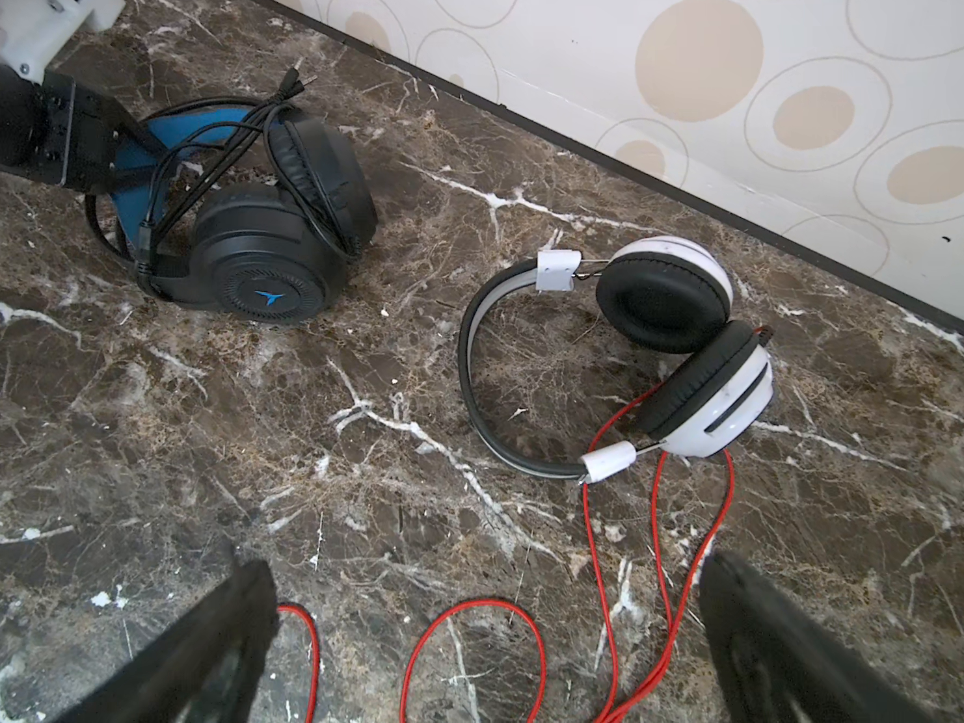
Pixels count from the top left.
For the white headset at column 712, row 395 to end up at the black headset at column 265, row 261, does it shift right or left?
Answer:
Left.
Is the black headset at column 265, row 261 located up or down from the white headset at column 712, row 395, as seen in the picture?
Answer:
Up.
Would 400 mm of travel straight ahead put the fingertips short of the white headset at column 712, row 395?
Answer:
Nope.
